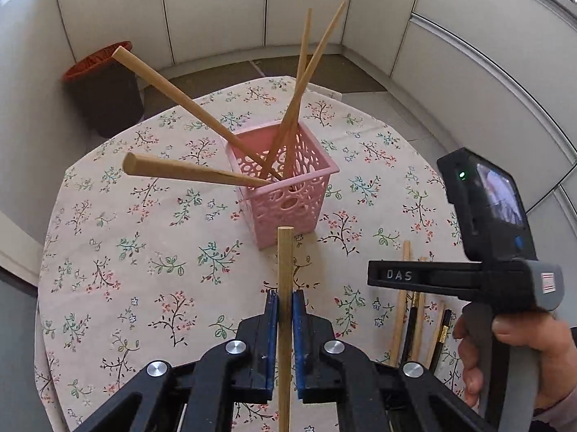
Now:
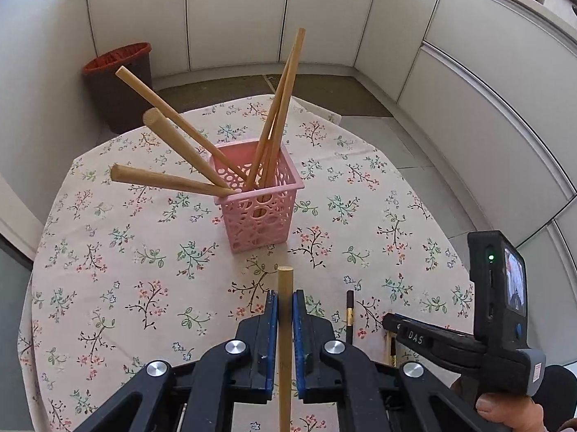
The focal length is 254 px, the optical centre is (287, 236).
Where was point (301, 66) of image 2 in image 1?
[287, 48]
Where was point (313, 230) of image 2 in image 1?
[340, 215]
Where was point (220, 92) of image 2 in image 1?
[208, 82]
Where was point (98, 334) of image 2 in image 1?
[122, 359]
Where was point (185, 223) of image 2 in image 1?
[201, 223]
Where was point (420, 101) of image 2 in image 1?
[414, 73]
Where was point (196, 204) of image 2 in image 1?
[209, 201]
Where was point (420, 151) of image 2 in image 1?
[419, 123]
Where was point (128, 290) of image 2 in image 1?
[148, 306]
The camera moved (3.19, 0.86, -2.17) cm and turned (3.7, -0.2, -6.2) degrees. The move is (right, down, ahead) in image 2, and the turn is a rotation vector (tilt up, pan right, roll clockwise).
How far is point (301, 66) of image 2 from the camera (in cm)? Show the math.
Match in image 1: (287, 48)
Lens distortion: too large to triangulate
Depth ≈ 103.1 cm
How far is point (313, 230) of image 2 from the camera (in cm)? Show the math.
Match in image 1: (340, 215)
Lens distortion: small
Without the rotation = (340, 215) rotated by (-3.7, 0.2, 6.2) degrees = (342, 237)
Parallax in x = 342 - 313 = 29 px
Pixels from centre = 342 - 287 = 55 px
Depth = (focal length × move right - pixels from centre × move ahead) / parallax = (254 × 3.19 - 55 × (-2.17)) / 29 = (810.26 - (-119.35)) / 29 = 929.61 / 29 = 32.1 cm
